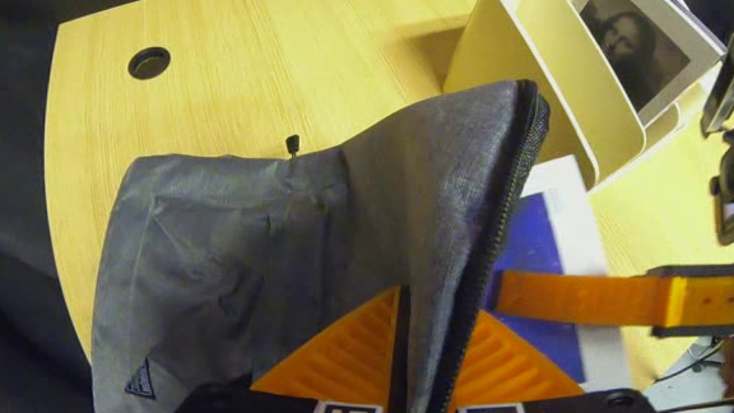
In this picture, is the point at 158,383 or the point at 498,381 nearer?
the point at 498,381

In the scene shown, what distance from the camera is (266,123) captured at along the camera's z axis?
42.6 centimetres

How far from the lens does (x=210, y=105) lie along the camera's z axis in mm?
426

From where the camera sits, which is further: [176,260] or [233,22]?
[233,22]

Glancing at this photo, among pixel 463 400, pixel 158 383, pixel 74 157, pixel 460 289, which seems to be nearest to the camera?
pixel 463 400

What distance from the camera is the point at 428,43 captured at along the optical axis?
50.2 centimetres

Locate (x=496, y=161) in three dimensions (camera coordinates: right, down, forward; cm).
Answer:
(4.0, -1.5, 12.1)

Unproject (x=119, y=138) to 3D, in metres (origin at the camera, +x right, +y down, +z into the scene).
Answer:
(-0.283, -0.071, 0.395)

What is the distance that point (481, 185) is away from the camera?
0.399 feet

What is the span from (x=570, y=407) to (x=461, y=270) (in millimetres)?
58

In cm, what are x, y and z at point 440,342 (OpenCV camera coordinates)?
(1.9, 4.4, 10.7)

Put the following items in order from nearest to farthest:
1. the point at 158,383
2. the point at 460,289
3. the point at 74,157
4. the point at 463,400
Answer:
the point at 463,400 → the point at 460,289 → the point at 158,383 → the point at 74,157

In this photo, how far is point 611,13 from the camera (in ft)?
1.04

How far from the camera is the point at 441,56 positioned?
19.52 inches

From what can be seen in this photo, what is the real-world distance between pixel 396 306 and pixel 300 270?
0.21m

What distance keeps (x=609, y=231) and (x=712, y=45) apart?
277 millimetres

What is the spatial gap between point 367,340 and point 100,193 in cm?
38.3

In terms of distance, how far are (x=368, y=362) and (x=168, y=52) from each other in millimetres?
502

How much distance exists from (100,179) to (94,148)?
45 mm

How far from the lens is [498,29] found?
327mm

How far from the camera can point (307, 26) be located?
1.604 ft

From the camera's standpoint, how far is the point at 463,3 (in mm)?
545

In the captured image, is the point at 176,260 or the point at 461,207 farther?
the point at 176,260
